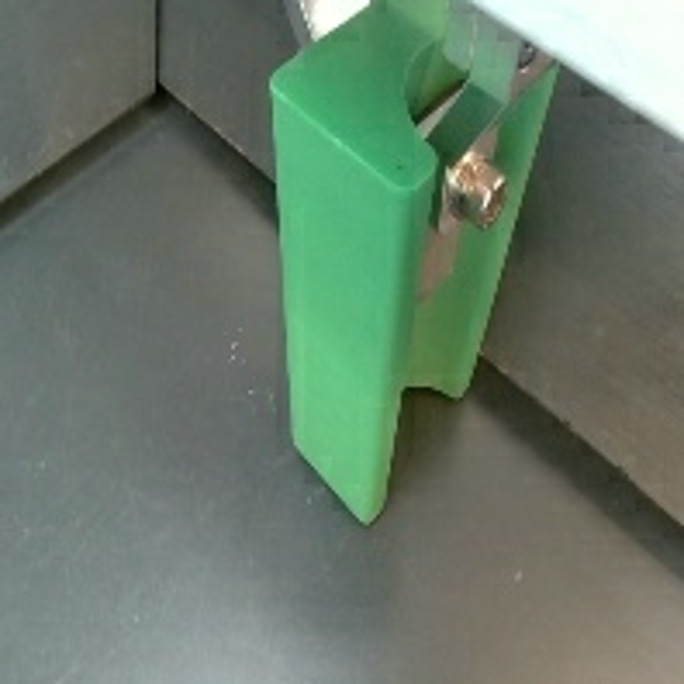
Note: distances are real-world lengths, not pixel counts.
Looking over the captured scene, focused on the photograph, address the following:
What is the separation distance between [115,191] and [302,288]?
0.437 feet

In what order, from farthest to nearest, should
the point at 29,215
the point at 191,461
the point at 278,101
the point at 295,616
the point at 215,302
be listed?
the point at 29,215, the point at 215,302, the point at 191,461, the point at 295,616, the point at 278,101

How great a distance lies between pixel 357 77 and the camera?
124 mm

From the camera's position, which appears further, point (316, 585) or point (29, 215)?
point (29, 215)

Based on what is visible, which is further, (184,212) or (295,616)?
(184,212)

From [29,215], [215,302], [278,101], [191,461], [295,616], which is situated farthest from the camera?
[29,215]

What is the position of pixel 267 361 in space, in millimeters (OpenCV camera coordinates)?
(-27, 5, 199)

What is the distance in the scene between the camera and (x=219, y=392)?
0.632 feet

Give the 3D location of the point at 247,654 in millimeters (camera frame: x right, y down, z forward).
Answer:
(-27, 67, 153)

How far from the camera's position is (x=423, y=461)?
0.593ft

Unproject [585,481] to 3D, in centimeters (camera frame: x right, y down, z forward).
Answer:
(8.1, 3.5, 17.7)

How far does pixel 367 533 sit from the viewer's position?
169 millimetres

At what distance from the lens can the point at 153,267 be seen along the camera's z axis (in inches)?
8.62

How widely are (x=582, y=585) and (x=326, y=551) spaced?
78mm

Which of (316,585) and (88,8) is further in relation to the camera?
(88,8)

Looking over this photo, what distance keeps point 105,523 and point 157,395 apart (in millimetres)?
37

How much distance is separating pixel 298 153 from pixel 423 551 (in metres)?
0.098

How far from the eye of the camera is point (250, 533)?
16.9cm

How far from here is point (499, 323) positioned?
0.603 ft

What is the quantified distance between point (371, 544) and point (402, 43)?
10.8 cm

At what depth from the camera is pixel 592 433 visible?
17.0 cm

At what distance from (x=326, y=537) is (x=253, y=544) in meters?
0.023

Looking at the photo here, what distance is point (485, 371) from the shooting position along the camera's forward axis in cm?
19.7
